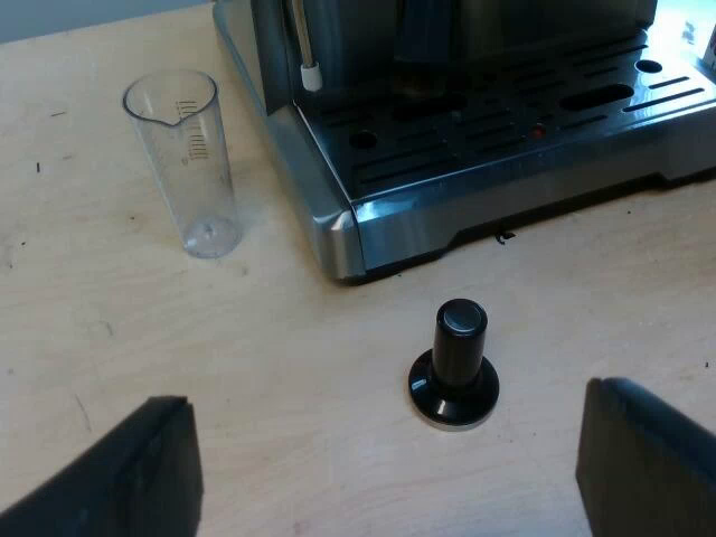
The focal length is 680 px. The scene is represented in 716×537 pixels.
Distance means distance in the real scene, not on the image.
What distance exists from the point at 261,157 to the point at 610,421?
1.455 feet

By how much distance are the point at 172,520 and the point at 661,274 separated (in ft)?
1.302

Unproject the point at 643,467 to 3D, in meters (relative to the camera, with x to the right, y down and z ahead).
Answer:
(0.039, 0.025, 0.096)

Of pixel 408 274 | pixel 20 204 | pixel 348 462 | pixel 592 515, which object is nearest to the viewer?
pixel 592 515

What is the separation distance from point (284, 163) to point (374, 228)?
8.2 cm

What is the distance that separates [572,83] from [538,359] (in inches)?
8.17

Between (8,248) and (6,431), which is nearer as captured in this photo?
(6,431)

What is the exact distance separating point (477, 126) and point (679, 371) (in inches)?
7.69

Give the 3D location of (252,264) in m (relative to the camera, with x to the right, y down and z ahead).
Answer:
(-0.075, -0.014, 0.444)

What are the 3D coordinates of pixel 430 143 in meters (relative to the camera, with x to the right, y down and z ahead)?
(0.040, -0.091, 0.436)

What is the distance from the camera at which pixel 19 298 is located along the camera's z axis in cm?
42.8

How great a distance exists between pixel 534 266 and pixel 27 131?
40.4 centimetres

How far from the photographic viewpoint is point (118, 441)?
0.097m

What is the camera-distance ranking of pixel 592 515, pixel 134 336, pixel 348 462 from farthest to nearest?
pixel 134 336 > pixel 348 462 > pixel 592 515

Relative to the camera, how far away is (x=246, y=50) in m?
0.484

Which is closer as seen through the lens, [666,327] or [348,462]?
[348,462]

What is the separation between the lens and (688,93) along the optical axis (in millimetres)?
465

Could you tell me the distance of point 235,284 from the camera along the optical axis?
433 mm

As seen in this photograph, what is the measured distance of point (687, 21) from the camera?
1.877ft

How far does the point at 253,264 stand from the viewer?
44.4 centimetres

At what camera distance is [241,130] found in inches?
21.22

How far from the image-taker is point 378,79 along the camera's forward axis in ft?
1.557
